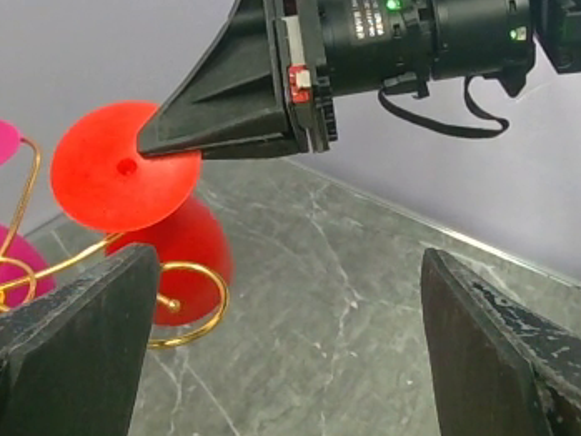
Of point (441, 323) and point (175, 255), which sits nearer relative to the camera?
point (441, 323)

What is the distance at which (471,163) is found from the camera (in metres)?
0.879

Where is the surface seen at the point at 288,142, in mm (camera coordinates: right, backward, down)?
(-1, -336, -39)

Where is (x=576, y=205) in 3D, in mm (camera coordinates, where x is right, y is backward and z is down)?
(365, -816, -16)

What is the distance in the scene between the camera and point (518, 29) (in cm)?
31.2

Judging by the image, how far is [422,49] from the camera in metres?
0.316

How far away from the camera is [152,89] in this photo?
92.9 cm

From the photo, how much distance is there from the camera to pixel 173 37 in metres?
0.920

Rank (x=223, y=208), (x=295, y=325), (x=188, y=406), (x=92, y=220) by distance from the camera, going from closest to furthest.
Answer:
(x=92, y=220), (x=188, y=406), (x=295, y=325), (x=223, y=208)

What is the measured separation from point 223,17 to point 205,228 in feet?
2.158

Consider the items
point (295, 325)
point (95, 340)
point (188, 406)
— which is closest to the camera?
point (95, 340)

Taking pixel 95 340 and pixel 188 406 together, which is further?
pixel 188 406

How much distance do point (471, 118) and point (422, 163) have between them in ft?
0.370

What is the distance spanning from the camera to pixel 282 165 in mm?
1007

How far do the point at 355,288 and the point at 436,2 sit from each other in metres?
0.519

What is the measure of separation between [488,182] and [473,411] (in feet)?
2.659

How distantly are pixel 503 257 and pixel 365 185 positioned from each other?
0.818 feet

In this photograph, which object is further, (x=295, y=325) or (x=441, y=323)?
(x=295, y=325)

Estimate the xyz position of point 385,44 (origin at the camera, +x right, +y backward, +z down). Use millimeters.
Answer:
(47, -314, -85)

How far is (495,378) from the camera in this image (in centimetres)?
9.4

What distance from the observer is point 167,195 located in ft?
1.065

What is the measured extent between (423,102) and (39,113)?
0.493 m

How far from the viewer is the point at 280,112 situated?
31.1 cm
